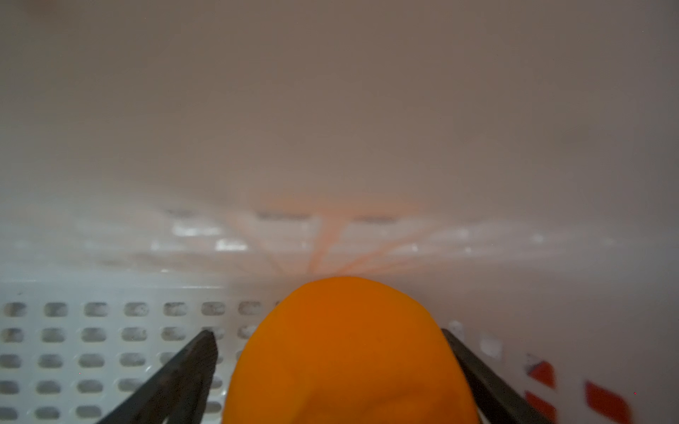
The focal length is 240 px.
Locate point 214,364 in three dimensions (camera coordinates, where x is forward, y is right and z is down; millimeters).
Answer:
(96, -45, 59)

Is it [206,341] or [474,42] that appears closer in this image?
[206,341]

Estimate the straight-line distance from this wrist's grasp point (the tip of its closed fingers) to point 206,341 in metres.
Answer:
0.05

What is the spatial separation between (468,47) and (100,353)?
21.0 cm

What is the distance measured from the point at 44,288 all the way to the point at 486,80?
21.7cm

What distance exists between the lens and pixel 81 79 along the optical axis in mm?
107

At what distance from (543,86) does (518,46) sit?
0.071 ft

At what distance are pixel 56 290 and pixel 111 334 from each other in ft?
0.10

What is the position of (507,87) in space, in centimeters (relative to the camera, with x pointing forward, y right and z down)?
(11.4, 8.7, -5.5)

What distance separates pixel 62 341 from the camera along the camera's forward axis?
3.94 inches

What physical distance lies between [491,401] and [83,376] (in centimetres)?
15.2

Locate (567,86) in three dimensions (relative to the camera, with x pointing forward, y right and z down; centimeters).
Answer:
(11.6, 11.9, -5.6)

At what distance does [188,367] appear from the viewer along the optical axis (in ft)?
0.25

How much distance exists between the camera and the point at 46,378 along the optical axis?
9.9 cm

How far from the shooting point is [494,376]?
0.07m

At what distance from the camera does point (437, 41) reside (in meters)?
0.11

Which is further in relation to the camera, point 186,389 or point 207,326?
point 207,326

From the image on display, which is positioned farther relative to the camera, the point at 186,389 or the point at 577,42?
the point at 577,42

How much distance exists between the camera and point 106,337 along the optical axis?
101mm

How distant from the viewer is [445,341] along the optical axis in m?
0.07

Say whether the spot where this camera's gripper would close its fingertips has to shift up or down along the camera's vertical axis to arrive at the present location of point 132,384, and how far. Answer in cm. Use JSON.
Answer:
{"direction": "down", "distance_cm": 2.0}

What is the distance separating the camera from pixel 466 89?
0.368 ft

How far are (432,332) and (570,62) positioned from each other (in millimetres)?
145

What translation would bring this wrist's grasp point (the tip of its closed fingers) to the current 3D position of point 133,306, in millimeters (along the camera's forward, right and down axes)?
(10, -86, -10)

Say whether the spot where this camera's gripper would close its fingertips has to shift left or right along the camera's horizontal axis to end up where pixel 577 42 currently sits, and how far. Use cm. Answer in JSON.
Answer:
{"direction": "right", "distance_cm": 12.6}
